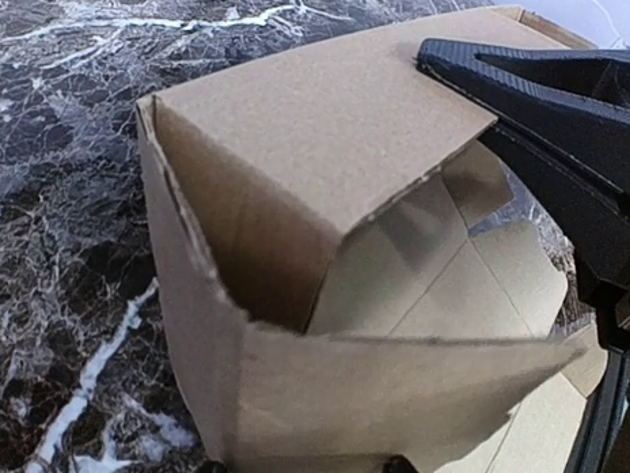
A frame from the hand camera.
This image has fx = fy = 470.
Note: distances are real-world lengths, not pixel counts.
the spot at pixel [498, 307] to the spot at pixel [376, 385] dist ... 0.174 m
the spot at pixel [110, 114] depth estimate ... 0.173 m
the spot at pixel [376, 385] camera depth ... 0.076 m
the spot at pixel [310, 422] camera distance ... 0.080 m
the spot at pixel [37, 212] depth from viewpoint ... 0.142 m
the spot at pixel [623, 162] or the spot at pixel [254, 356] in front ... the spot at pixel [254, 356]
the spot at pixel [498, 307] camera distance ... 0.227 m
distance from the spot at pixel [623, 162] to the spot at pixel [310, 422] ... 0.090 m
